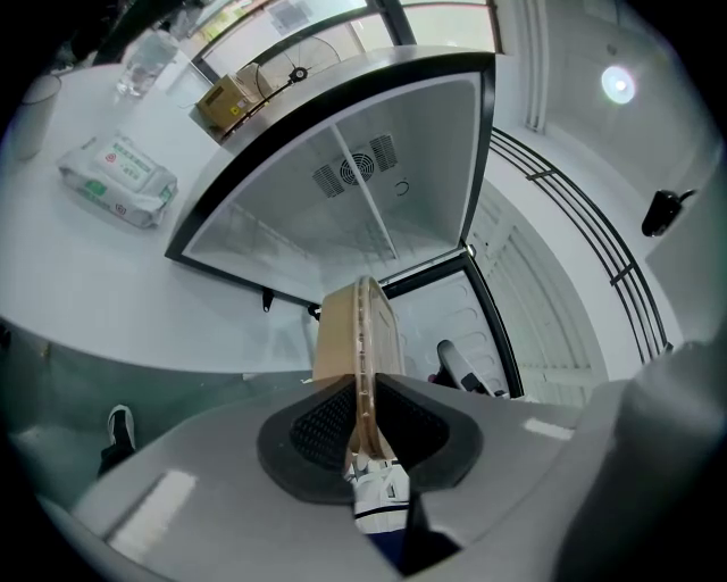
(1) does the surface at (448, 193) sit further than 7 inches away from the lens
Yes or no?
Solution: Yes.
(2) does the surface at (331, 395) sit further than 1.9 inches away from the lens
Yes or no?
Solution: Yes.
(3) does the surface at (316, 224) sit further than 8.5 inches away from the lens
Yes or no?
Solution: Yes.
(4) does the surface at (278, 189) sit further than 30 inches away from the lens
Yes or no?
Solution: No.
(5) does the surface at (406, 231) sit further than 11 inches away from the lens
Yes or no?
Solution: Yes.
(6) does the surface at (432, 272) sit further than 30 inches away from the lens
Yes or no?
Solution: No.
